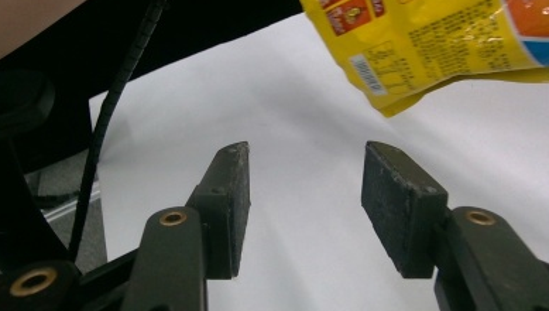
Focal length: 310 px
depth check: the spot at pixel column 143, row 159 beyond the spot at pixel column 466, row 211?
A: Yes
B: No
A
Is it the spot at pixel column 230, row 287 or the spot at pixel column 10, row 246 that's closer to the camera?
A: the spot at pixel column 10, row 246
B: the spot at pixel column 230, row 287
B
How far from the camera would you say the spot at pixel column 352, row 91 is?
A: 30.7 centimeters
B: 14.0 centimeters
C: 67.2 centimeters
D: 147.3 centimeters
A
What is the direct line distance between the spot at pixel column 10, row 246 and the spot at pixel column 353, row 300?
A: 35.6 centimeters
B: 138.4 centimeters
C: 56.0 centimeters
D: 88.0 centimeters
A
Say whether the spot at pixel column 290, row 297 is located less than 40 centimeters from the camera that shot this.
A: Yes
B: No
A
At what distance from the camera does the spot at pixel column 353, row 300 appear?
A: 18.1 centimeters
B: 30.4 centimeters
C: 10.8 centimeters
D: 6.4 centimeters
A
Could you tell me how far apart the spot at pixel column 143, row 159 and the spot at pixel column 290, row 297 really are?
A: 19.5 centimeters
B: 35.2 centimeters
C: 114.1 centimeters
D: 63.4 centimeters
A
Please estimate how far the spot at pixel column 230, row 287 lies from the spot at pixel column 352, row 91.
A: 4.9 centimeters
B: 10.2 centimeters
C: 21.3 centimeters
C
